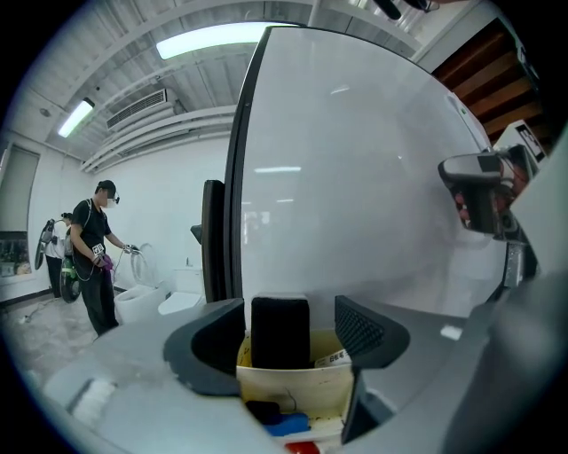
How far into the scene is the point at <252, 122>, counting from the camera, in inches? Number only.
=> 5.6
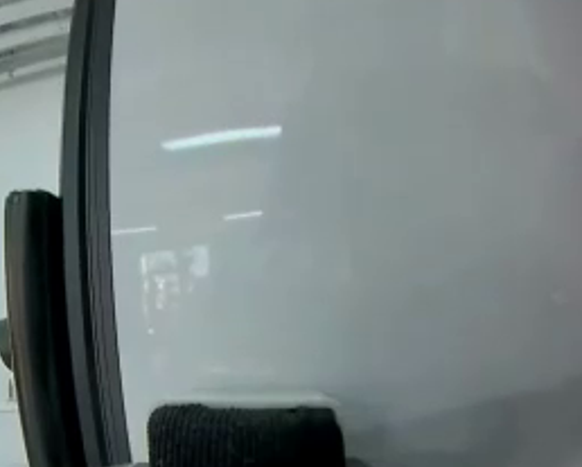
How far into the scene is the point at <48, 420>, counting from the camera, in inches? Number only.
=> 3.7
